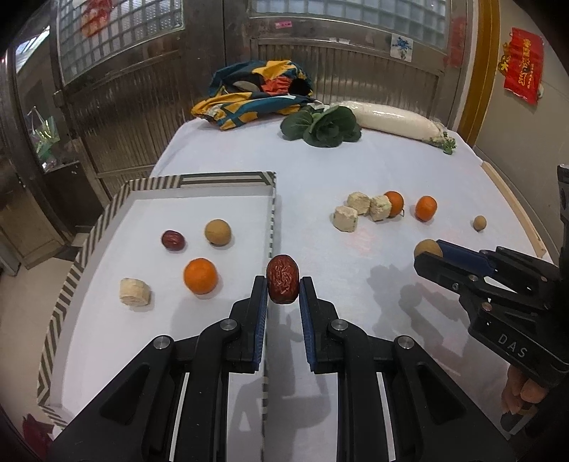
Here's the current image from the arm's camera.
hey which is further back, the surface at (297,206) or the surface at (252,109)
Answer:
The farther one is the surface at (252,109).
Could you estimate how far the surface at (410,164) is from the camera (centimeters)?
Answer:
Roughly 35.6 centimeters.
Estimate the distance between the camera and the surface at (339,127). Give it in centimeters.
Answer:
I'd say 40.1 centimeters.
how far is the surface at (297,206) from the surface at (273,406) in real life
Give it in centimeters.
Answer:
Best guess: 21.9 centimeters.
Depth reading at the surface at (202,294) (centimeters)?
Answer:
It's roughly 18.1 centimeters from the lens.
Along the viewing direction, how far away is the surface at (273,406) (centimeters)?
Answer:
Its depth is about 12.6 centimeters.
